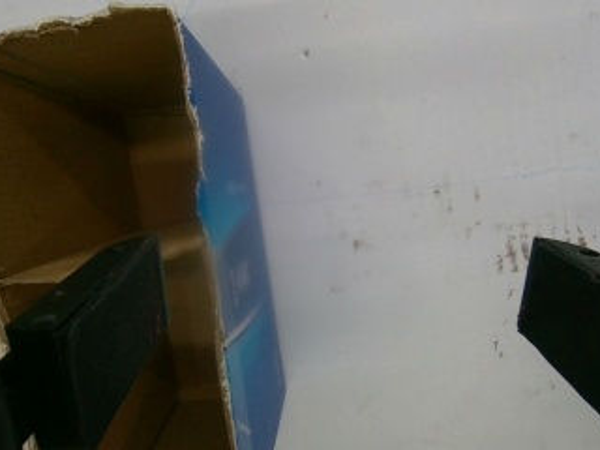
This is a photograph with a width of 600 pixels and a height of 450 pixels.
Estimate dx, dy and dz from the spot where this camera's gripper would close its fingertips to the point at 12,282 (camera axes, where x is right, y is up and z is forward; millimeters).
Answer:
(-134, -17, 61)

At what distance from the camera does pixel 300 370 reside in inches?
13.69

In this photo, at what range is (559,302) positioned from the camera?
8.1 centimetres

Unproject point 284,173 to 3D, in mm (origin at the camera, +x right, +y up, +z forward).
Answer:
(-13, 41, 329)

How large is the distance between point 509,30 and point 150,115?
0.932 ft

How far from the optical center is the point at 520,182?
0.32m

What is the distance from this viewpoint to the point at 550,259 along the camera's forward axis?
83 millimetres

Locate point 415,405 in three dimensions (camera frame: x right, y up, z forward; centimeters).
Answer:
(9.9, -15.5, 34.7)

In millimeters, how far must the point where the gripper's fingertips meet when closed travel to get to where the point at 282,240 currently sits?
223

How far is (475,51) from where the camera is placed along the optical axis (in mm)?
312

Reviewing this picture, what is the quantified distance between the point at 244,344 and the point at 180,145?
17.8 centimetres

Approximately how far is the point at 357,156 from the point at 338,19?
0.11m

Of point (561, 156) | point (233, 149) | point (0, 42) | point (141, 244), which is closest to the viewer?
point (141, 244)

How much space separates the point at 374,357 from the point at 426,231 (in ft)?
0.38

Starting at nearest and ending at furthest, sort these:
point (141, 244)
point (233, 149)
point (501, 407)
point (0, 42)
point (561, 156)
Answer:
1. point (141, 244)
2. point (0, 42)
3. point (233, 149)
4. point (561, 156)
5. point (501, 407)

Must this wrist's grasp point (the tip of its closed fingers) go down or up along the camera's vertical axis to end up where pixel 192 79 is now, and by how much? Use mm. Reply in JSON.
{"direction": "up", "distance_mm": 69}

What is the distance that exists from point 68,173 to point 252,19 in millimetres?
181

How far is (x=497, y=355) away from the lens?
0.34m

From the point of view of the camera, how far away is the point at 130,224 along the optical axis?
0.31 meters

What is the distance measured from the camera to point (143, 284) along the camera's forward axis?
0.276 ft

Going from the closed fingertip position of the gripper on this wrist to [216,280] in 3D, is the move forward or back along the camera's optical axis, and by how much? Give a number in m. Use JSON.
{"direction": "forward", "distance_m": 0.061}

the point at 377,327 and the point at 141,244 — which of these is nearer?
the point at 141,244

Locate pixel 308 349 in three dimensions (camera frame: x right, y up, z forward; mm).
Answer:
(7, -106, 345)

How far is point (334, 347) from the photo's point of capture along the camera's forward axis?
344mm

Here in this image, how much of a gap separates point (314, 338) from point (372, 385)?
0.212 feet

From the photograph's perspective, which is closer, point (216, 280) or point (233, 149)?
point (216, 280)
